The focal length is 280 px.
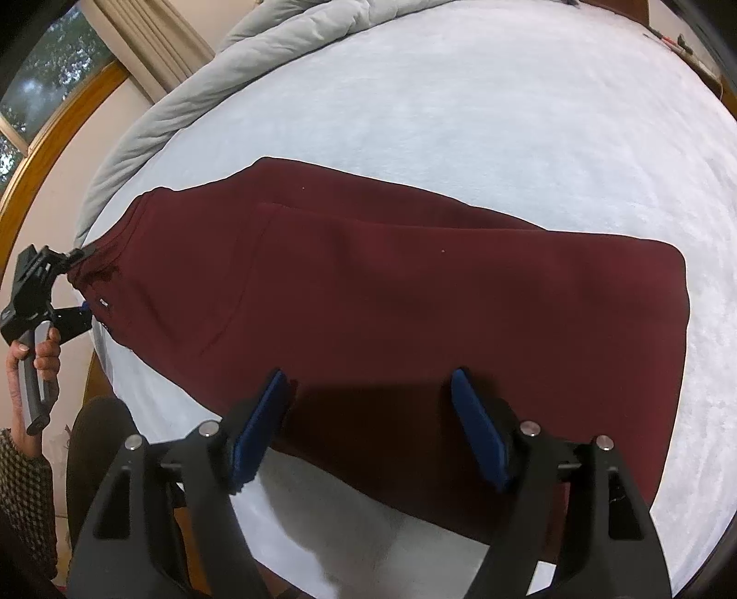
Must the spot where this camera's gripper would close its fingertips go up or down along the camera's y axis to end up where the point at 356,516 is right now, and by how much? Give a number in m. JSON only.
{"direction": "down", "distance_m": 0.087}

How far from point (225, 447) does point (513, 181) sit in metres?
0.237

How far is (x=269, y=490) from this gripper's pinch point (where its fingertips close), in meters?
0.114

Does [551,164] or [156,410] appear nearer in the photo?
[551,164]

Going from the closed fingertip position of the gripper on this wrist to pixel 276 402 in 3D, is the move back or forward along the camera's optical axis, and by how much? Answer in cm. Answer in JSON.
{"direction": "back", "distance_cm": 3.4}

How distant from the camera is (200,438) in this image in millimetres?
65

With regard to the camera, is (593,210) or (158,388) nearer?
(593,210)

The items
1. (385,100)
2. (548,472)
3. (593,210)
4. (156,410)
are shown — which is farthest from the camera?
(385,100)

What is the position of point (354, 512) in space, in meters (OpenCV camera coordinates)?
(-0.009, 0.121, 0.132)

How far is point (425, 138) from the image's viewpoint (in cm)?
23.1

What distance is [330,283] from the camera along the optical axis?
157mm

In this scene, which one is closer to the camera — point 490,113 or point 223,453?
point 223,453

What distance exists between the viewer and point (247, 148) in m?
0.325

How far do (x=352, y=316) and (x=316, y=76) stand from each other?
48.5cm

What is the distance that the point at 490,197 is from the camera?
18.5cm

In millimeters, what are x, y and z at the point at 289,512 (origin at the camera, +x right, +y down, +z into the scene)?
(-52, 135, 141)

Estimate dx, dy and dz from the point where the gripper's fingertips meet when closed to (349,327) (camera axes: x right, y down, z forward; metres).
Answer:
(-0.011, -0.025, 0.015)

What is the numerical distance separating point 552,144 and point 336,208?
0.673 ft

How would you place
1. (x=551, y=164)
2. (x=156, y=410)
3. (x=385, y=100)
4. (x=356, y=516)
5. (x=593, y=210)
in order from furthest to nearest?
(x=385, y=100), (x=156, y=410), (x=551, y=164), (x=593, y=210), (x=356, y=516)

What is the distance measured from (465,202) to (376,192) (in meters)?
0.066

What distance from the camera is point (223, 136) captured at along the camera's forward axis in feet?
1.250

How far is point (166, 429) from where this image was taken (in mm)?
197

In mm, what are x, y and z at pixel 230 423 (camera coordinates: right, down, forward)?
(-43, 37, 75)

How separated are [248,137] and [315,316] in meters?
0.351

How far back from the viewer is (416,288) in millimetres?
138

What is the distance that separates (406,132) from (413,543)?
0.329m

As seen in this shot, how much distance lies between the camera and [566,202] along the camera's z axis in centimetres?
16.4
